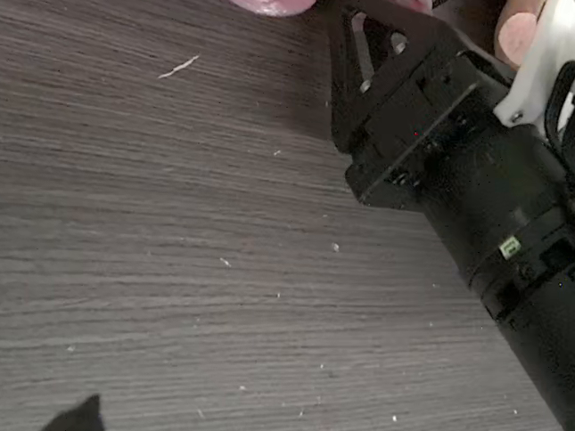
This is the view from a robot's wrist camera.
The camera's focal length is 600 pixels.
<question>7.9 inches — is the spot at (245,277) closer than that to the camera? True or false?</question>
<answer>false</answer>
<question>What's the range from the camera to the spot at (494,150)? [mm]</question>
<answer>Looks like 222 millimeters.</answer>
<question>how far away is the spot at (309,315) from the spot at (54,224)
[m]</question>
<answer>Roughly 0.120 meters.</answer>
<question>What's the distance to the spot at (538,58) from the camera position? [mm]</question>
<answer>Looks like 218 millimeters.</answer>
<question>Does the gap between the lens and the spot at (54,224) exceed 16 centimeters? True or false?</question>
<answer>true</answer>
